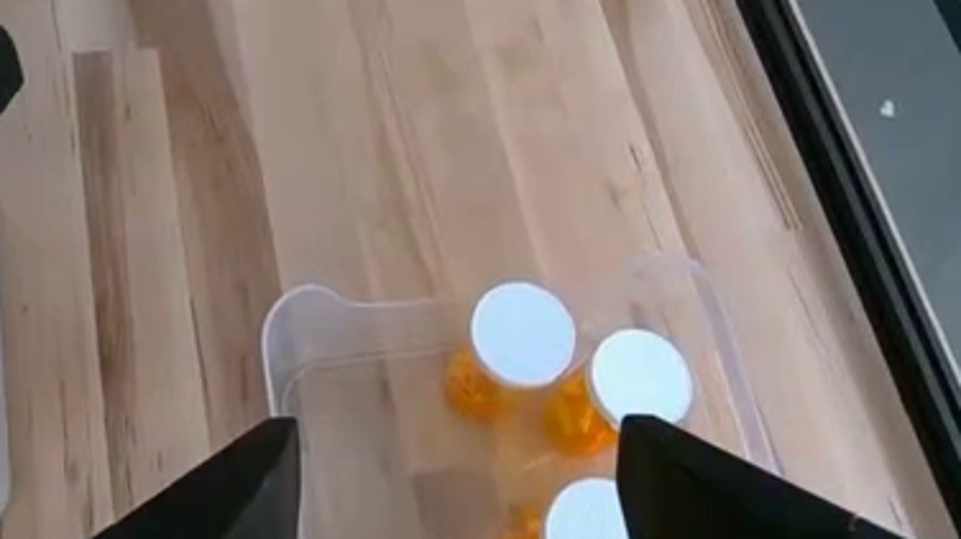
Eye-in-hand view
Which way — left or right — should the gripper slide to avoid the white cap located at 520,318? left
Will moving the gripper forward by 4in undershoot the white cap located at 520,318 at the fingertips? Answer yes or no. yes
